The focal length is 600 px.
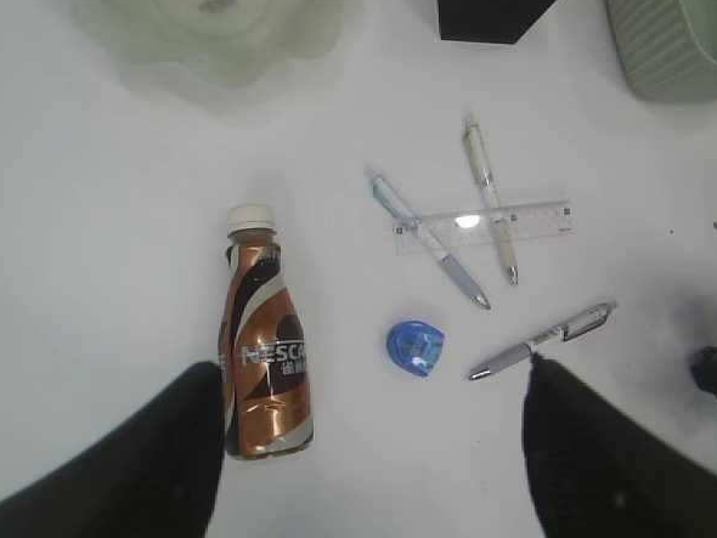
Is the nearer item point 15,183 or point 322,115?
point 15,183

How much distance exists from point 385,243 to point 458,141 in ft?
0.36

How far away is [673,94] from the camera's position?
1.715 feet

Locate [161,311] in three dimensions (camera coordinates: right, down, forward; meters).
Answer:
(-0.137, 0.029, 0.420)

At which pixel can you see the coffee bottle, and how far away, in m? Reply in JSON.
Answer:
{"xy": [264, 340], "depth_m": 0.380}

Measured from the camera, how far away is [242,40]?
46.2cm

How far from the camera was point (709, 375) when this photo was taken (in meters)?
0.49

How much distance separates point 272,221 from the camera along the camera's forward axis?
40.9 centimetres

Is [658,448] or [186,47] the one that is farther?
[186,47]

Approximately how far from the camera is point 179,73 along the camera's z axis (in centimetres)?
44.8

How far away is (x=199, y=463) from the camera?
0.10 meters

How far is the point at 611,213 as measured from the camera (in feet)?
1.71

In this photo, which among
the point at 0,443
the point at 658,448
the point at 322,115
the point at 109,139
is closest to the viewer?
the point at 658,448

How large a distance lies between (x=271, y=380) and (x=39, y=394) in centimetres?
15.4

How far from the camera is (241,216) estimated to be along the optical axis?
1.321ft

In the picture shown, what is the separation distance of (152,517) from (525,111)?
496mm

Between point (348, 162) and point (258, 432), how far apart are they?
21.6 cm

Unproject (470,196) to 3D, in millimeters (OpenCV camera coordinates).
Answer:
(93, -60, 491)
